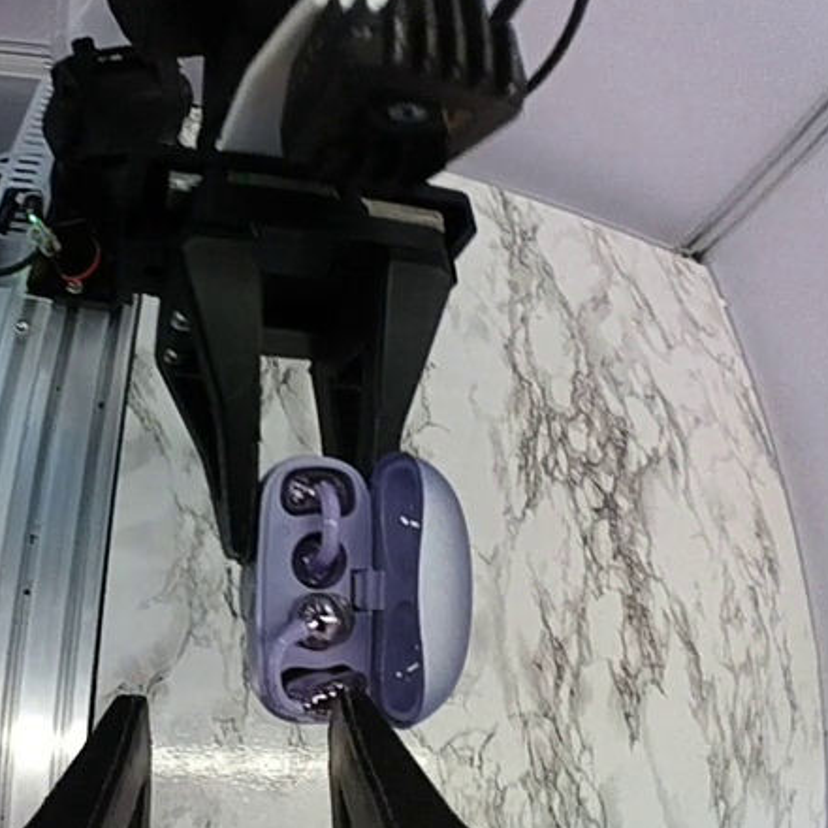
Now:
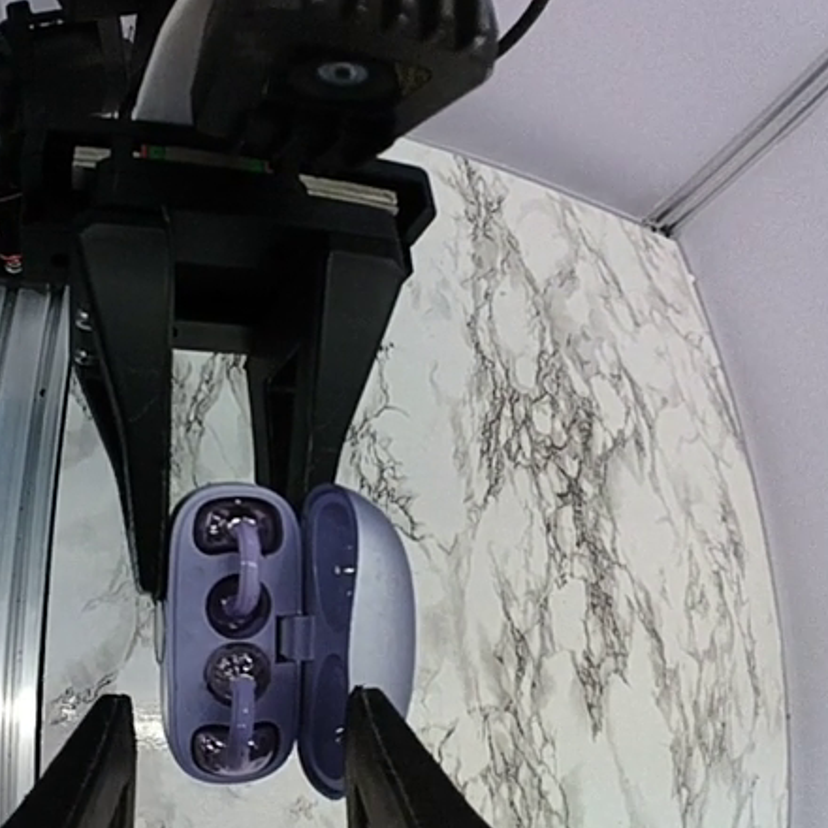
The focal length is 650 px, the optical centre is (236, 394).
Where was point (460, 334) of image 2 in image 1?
[497, 355]
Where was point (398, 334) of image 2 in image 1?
[439, 354]
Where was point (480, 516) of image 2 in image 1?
[519, 528]
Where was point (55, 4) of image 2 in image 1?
[124, 41]
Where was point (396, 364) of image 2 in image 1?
[436, 384]
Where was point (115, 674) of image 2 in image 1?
[167, 671]
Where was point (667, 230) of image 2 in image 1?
[698, 256]
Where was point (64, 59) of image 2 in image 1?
[126, 91]
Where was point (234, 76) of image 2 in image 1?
moved
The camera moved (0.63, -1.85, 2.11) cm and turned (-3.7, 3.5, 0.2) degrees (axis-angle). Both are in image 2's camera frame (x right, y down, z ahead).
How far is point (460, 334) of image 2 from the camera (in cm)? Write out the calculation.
Same point in image 1: (497, 355)
Lens distortion: too large to triangulate
Depth ≈ 49.6 cm
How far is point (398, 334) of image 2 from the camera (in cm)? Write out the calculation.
Same point in image 1: (439, 354)
Lens distortion: small
Corrected for the turn = (439, 354) rotated by (3.7, -3.5, -0.2) degrees = (397, 312)
Shift in y = 312 − 334 = -22 px
Pixels from centre = 312 − 394 = -82 px
Depth = (focal length × move down − pixels from centre × move ahead) ÷ shift = (650 × (-1.85) − (-82) × 2.11) ÷ (-22) = (-1202.5 − (-173.02)) ÷ (-22) = -1029.48 ÷ (-22) = 46.8 cm
